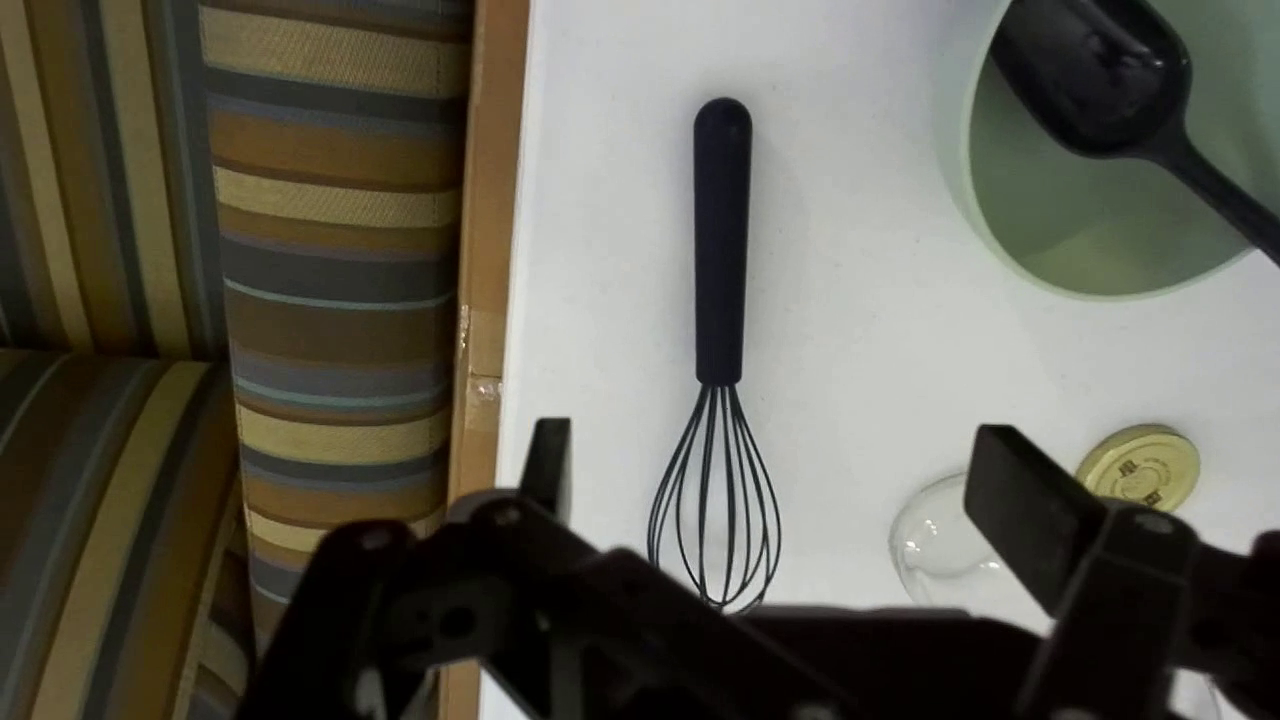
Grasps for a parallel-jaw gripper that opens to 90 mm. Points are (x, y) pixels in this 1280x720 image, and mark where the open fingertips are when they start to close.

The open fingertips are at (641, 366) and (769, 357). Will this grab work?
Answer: No

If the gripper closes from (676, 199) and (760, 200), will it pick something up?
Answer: Yes

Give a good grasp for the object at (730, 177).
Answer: [[671, 268], [766, 262]]

